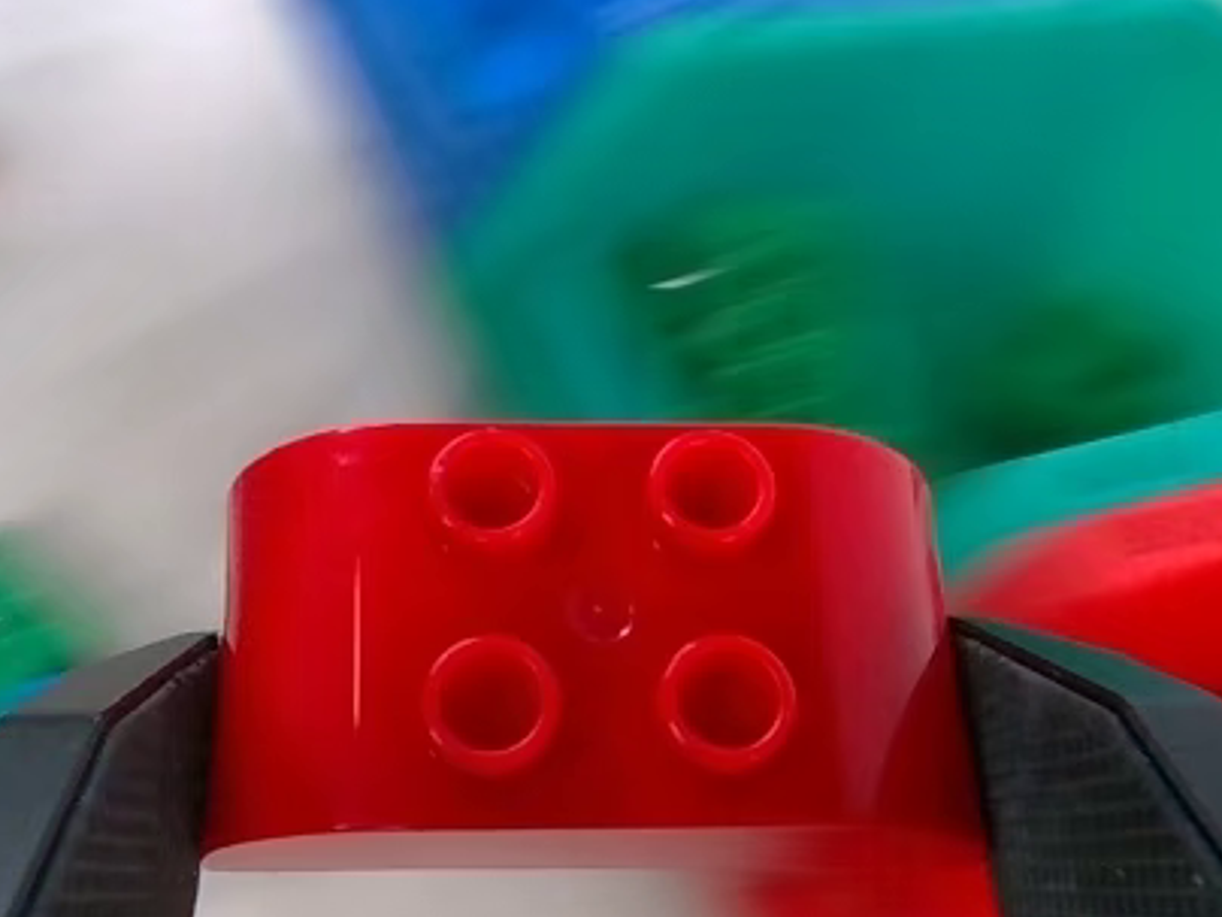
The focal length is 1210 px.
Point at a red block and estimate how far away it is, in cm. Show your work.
Pixel: (576, 643)
Opposite edges: (225, 644), (939, 644)
Apparent size = 939 - 225 = 714 px
Actual size: about 5.7 cm
Depth = focal length * actual size / apparent size = 1210 * 5.7 / 714 = 9.7 cm
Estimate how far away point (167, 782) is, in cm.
8.9
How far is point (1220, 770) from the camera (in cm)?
7.0
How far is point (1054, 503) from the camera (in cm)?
15.3
